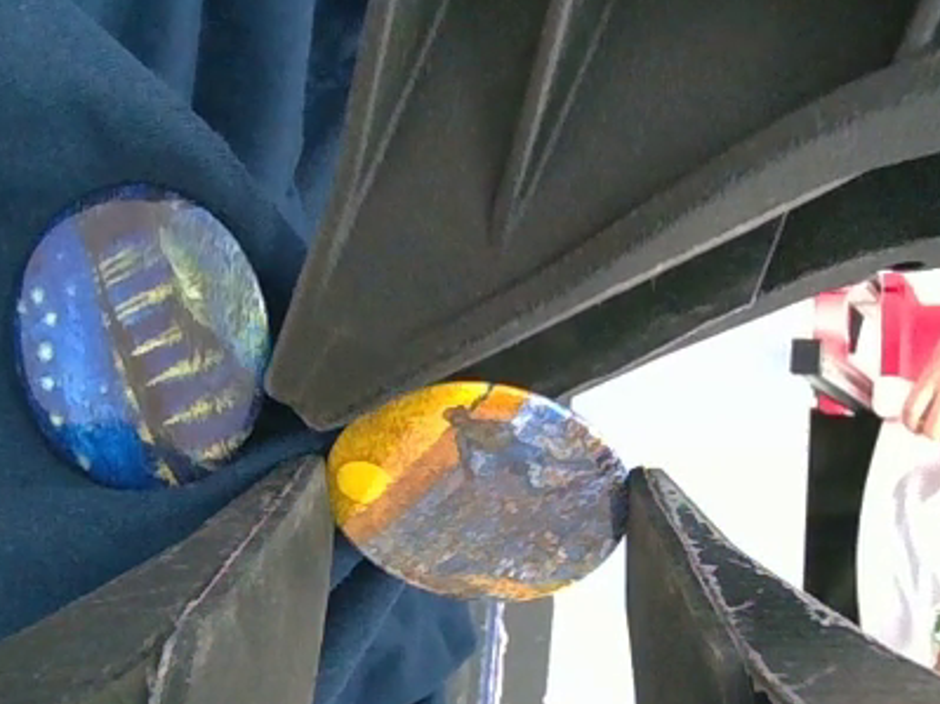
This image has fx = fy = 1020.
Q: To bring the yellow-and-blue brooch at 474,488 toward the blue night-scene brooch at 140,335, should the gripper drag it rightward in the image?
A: No.
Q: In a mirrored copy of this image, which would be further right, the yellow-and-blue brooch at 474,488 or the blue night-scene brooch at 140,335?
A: The blue night-scene brooch.
